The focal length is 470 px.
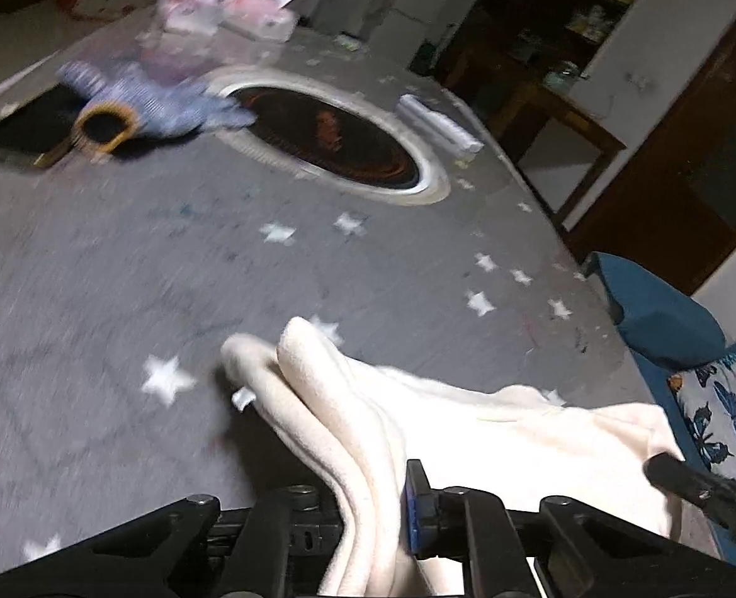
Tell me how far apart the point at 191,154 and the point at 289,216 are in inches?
3.93

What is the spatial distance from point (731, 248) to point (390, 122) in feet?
5.879

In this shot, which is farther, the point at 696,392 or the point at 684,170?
the point at 684,170

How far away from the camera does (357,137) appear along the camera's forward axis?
531 millimetres

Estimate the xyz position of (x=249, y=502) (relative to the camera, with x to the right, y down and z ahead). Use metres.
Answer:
(-0.049, 0.080, 0.171)

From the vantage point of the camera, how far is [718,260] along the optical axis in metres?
1.628

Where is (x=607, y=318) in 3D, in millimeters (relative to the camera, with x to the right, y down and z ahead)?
(278, 17, 494)

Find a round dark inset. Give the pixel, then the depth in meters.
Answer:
(331, 133), 0.506 meters

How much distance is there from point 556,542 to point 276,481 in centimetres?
13.7

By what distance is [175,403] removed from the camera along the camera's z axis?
0.188m

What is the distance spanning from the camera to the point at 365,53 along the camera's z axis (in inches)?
37.76

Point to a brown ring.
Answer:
(102,131)

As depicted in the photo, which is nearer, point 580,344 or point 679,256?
point 580,344

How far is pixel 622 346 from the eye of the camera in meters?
0.463

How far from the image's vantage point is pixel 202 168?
13.10 inches

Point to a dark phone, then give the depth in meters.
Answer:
(23,133), 0.260 meters

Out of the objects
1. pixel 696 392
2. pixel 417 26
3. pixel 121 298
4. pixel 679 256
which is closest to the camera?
pixel 121 298

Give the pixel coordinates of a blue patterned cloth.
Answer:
(150, 95)

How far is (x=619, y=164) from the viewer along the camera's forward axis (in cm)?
225.6

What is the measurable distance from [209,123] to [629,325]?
45.77 inches

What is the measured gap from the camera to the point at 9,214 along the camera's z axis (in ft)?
0.703

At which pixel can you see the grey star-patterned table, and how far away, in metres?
(61, 290), 0.199 metres

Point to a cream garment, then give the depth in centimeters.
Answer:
(438, 417), 18.9 centimeters
